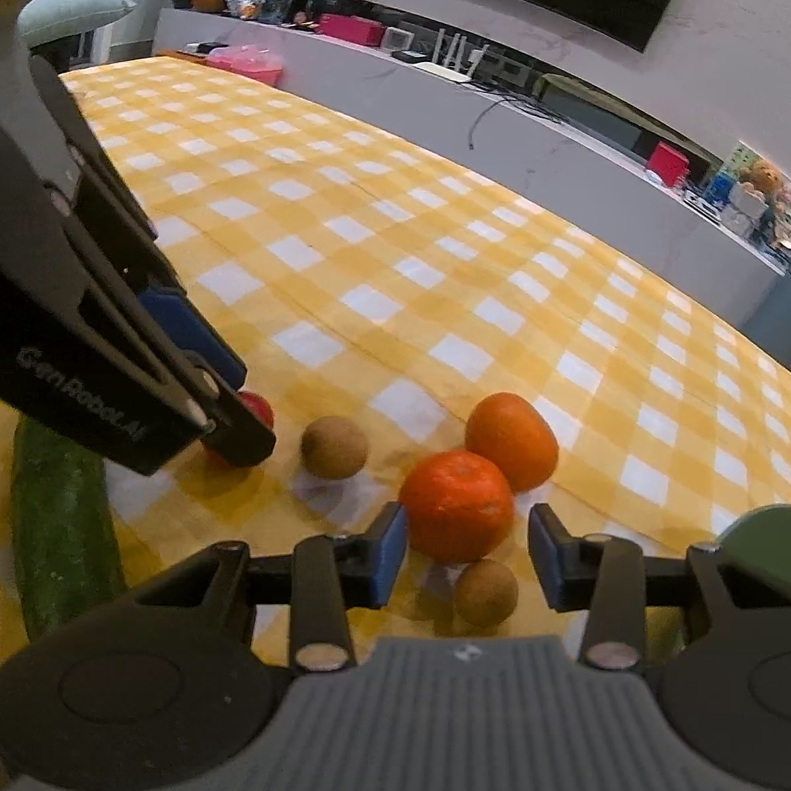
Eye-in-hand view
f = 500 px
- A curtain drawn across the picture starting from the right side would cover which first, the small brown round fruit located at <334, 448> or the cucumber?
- The small brown round fruit.
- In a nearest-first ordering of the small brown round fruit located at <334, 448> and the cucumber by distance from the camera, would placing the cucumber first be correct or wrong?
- Correct.
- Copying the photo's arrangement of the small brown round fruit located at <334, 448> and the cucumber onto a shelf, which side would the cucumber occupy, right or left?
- Left.
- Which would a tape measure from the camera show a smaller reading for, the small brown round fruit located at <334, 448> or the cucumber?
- The cucumber.
